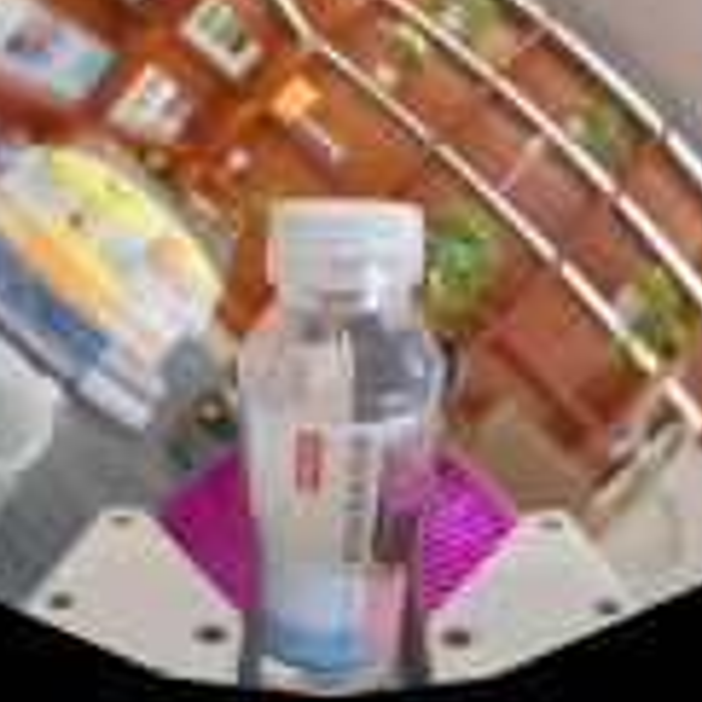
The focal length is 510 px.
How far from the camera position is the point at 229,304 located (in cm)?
265.4

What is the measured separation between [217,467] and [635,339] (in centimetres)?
247.5

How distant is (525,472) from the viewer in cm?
112.1

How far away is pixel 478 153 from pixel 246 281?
4.449 ft

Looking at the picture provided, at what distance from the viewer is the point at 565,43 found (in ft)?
6.50

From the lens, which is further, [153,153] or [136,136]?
[153,153]

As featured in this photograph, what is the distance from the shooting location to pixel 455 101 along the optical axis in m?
2.22

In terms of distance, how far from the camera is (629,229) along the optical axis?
220.0cm

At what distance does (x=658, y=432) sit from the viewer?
128.0 centimetres

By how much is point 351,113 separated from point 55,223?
2.29 metres

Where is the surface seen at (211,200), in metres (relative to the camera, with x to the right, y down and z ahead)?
(-0.750, -0.788, 2.558)

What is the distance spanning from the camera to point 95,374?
364 mm

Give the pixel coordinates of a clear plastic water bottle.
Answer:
(333, 432)

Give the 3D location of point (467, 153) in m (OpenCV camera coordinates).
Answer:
(0.571, -0.929, 2.267)

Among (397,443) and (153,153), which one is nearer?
(397,443)

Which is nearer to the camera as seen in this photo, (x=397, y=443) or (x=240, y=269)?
(x=397, y=443)

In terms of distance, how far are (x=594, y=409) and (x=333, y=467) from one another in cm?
265.3

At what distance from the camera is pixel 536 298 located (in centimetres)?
234.7
